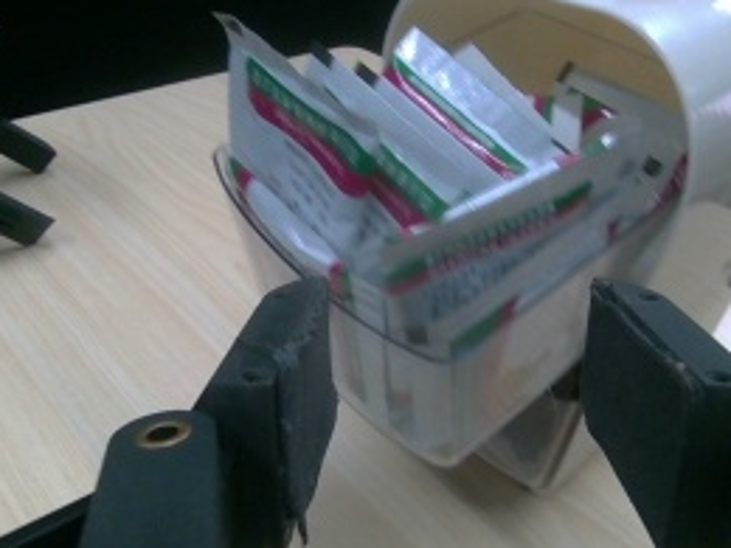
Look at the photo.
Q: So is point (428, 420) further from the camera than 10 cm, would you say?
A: yes
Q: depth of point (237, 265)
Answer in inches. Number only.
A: 15.7
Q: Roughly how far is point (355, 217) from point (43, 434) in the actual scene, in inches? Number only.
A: 8.6
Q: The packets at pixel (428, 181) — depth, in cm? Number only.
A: 15.8
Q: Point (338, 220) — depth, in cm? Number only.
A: 16.1
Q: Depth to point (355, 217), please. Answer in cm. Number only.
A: 15.9
